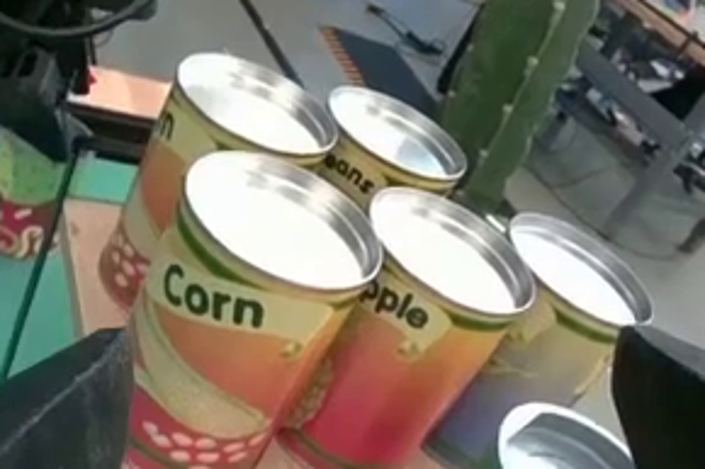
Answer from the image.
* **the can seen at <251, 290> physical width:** 0.063 m.
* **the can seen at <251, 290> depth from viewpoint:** 0.228 m.
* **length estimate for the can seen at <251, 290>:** 0.118 m.
